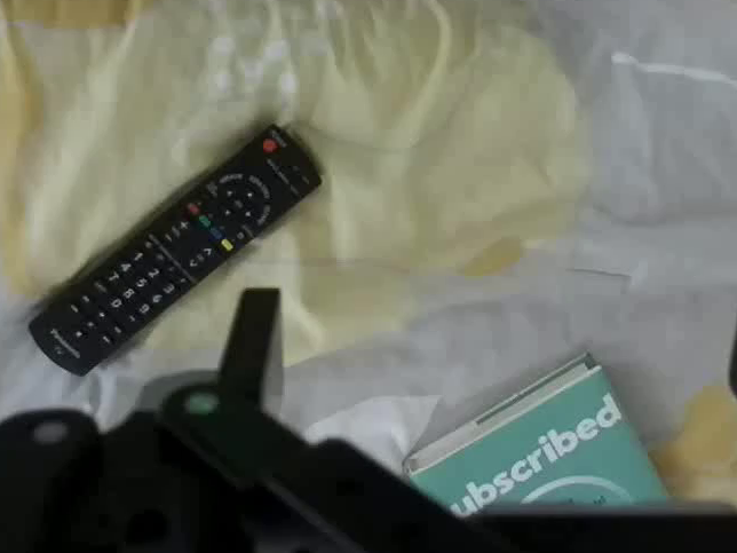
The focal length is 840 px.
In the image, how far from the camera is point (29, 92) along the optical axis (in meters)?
0.498

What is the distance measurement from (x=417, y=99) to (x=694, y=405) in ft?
1.076

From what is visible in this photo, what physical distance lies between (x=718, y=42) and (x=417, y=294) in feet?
0.881

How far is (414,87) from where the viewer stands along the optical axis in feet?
1.728

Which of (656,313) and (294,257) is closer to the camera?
(294,257)

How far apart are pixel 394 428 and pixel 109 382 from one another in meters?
0.207

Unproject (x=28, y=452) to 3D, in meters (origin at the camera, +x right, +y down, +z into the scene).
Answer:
(-0.042, 0.022, 0.103)

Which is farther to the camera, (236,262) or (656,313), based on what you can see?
(656,313)

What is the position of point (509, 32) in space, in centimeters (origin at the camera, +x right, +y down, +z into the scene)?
(9.1, -15.7, 53.6)

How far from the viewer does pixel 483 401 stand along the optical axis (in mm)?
630

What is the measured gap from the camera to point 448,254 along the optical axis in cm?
57.3

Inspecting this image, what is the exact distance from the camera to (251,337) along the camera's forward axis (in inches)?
5.36

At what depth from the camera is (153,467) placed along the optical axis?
0.112 metres

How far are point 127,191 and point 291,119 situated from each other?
0.114 m

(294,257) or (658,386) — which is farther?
(658,386)

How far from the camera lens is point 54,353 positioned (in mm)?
540

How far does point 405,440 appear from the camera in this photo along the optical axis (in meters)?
0.633

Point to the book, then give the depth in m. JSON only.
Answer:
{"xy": [554, 459], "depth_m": 0.634}
